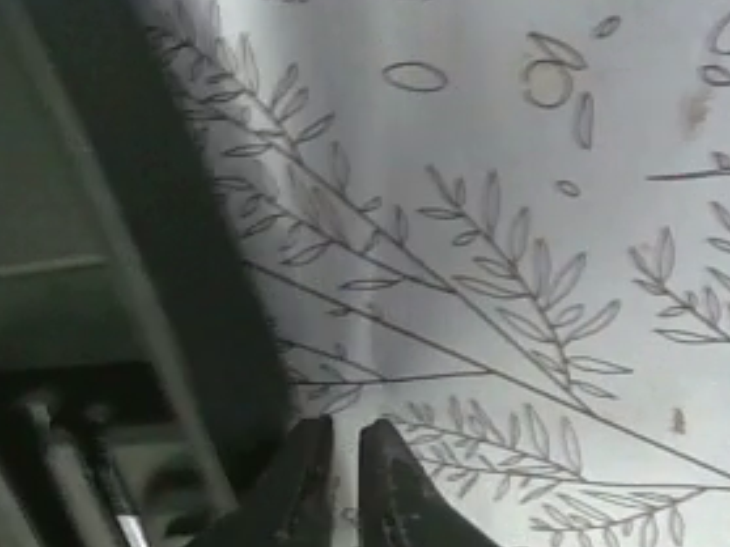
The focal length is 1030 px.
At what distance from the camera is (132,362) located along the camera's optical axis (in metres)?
0.147

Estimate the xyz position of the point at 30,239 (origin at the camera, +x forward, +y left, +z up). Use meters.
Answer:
(0.131, 0.043, 0.004)

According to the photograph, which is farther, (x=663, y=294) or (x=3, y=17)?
(x=663, y=294)

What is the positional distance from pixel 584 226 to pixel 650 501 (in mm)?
46

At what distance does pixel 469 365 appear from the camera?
0.149 metres

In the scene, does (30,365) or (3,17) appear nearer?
(3,17)

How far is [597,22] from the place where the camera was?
12.2 centimetres

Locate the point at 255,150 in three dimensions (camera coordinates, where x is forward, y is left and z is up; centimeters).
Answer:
(14.2, 1.5, 1.7)

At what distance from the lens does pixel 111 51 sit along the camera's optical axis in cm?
12.6

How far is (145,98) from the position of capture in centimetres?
13.0

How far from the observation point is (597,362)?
5.63 inches

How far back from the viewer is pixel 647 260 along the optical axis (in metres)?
0.134

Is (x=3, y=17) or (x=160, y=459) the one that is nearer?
(x=3, y=17)

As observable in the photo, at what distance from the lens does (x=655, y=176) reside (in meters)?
0.129

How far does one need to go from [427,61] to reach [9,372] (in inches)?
3.15

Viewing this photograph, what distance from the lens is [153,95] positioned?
0.131 m

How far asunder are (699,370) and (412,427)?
44 mm

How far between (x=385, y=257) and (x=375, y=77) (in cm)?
2.6

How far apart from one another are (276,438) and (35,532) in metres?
0.044

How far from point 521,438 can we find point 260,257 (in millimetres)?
47

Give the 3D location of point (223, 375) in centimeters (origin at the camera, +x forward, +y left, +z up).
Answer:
(13.5, 1.9, -1.4)
